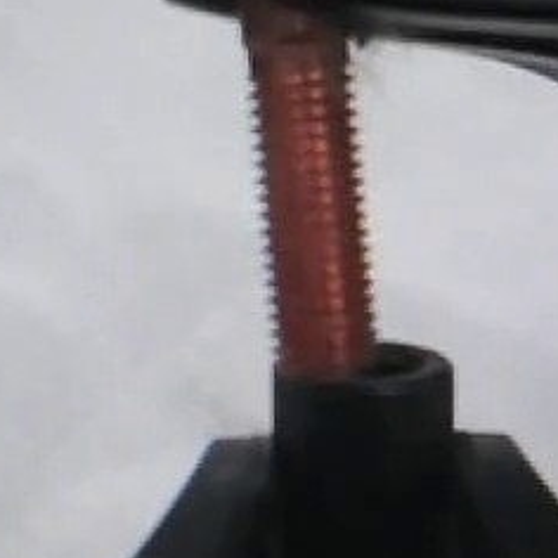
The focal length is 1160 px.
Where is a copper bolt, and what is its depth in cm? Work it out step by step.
Pixel: (308, 190)
Opposite edges: (290, 5), (330, 377)
Size in pixels = √((330 - 290)² + (377 - 5)²) = 374 px
Actual size ≈ 3.4 cm
Distance = focal length × actual size / size in pixels = 1160 × 3.4 / 374 = 10.5 cm
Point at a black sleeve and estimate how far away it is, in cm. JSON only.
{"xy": [358, 469], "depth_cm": 10.3}
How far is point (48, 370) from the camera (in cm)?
42.7
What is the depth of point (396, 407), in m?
0.103
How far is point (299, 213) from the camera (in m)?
0.105
